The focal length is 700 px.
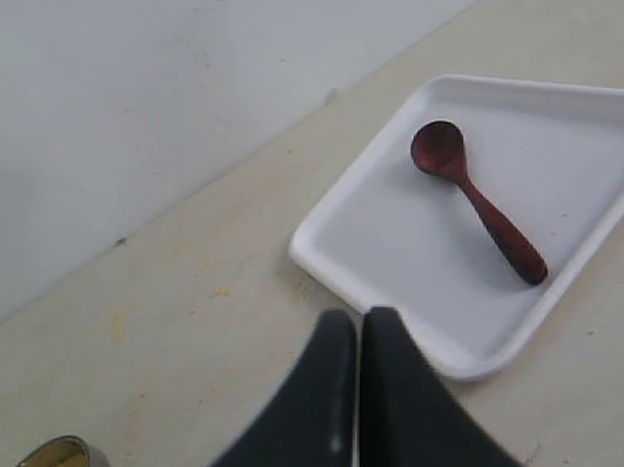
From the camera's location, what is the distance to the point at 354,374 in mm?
98

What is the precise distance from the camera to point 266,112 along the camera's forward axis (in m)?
0.727

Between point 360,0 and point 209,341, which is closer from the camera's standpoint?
point 209,341

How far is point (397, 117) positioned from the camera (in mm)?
576

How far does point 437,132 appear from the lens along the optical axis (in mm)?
503

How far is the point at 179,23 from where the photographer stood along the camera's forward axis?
665 millimetres

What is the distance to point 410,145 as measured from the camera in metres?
0.550

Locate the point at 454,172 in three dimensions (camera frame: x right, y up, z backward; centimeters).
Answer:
(9.6, 4.1, -46.6)

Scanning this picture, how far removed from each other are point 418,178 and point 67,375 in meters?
0.406

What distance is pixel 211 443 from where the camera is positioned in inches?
18.81

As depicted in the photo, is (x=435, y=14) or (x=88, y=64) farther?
(x=88, y=64)

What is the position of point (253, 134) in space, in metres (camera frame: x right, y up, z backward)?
(-0.062, 0.106, -0.746)

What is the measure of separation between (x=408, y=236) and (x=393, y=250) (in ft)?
0.047

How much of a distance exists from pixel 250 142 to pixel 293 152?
7.6 centimetres

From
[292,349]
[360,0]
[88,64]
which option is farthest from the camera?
[88,64]

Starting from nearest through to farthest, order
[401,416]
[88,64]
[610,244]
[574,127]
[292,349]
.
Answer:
[401,416] → [610,244] → [574,127] → [292,349] → [88,64]

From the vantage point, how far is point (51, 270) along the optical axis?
0.894 meters

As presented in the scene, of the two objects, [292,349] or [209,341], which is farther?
[209,341]

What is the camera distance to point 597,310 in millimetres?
334

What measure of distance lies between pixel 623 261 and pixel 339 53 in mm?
408

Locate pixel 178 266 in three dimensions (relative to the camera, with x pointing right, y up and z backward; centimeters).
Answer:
(-13.0, -3.1, -70.4)

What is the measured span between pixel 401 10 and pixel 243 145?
0.225 metres

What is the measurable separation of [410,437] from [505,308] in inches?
12.12
